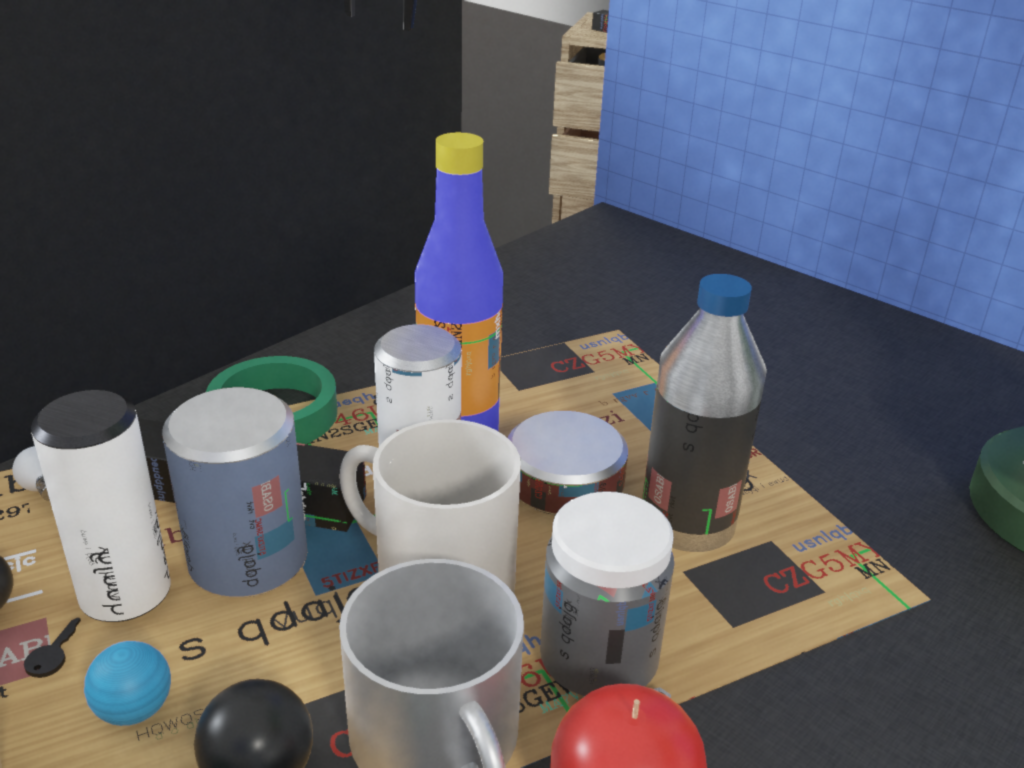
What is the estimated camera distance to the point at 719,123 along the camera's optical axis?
40.31 inches

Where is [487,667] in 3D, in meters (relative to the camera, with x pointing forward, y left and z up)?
(0.562, 0.014, -0.157)

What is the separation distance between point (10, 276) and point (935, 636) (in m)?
0.83

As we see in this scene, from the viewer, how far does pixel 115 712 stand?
1.685 ft

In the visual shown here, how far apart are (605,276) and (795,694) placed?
1.716 ft

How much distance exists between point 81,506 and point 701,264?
67.6cm

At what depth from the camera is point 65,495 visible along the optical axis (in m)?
0.54

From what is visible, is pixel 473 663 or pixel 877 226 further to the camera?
pixel 877 226

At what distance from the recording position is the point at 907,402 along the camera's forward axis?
827 millimetres

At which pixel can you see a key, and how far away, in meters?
(50, 654), 0.571 meters

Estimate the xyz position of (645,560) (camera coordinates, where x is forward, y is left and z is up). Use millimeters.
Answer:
(511, -67, -89)

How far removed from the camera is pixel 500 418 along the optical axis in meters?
0.79

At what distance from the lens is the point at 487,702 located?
1.570ft

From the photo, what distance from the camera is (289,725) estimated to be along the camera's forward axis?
48.2cm

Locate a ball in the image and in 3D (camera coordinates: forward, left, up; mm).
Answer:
[127,683], at (513, 195, -152)

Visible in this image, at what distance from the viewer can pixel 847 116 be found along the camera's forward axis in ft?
3.05

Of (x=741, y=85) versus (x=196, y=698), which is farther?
(x=741, y=85)

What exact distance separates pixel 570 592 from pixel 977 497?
348 millimetres
